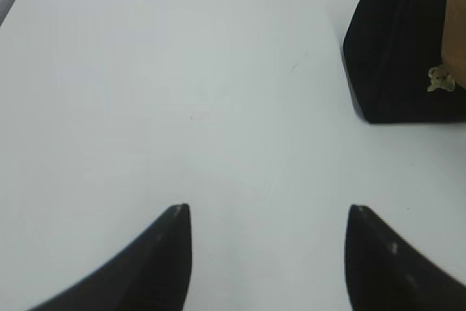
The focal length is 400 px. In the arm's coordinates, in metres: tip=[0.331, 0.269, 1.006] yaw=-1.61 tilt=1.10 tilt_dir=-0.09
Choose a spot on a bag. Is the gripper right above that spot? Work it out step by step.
Bag: pixel (423, 51)
Where the gripper would land: below the picture
Offset right in the picture ≈ 0.166 m
Offset up in the picture ≈ 0.266 m
Picture right, in the arm's axes = (cos(yaw), sin(yaw)) = (cos(-1.61), sin(-1.61)) = (-0.039, -0.999)
Picture up, in the arm's axes = (-sin(yaw), cos(yaw)) = (0.999, -0.039)
Move = offset right * picture right + offset up * picture up = 0.166 * (-0.039, -0.999) + 0.266 * (0.999, -0.039) = (0.259, -0.176) m
Goal = tip + move = (0.331, 0.269) + (0.259, -0.176) = (0.590, 0.093) m
Length of the move = sqrt(0.259^2 + (-0.176)^2) = 0.313 m
Lined up (within 0.02 m)? 0.313 >= 0.02, so no
